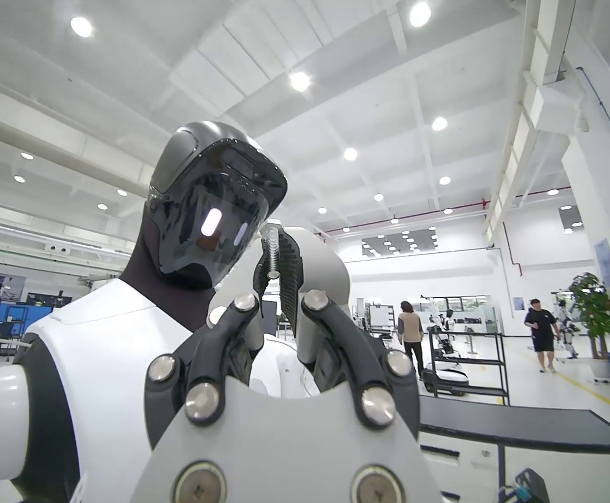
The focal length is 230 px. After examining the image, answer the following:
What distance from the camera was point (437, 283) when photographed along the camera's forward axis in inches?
253.93

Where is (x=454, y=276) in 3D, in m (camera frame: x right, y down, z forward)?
(3.985, 0.698, 6.346)

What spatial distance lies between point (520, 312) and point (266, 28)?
24.643ft

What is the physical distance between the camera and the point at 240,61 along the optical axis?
3.031 metres

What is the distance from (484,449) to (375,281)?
6663mm

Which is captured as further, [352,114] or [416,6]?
[352,114]

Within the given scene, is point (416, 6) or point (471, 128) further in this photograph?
point (471, 128)

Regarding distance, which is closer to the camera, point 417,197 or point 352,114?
point 352,114

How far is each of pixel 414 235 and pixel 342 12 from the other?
5.823 metres

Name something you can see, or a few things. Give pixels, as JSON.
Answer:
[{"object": "threaded metal bolt", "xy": [271, 249]}]

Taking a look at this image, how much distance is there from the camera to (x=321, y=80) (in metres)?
3.404

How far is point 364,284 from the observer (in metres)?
7.256

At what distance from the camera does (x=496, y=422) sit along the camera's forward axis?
2.454 feet

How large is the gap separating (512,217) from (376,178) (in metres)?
3.930

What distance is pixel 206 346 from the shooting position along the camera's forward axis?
0.070 m

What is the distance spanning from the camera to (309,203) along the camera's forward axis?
20.011 feet

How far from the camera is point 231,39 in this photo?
109.01 inches

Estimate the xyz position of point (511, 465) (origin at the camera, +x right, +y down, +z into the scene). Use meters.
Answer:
(0.600, 0.621, 0.628)
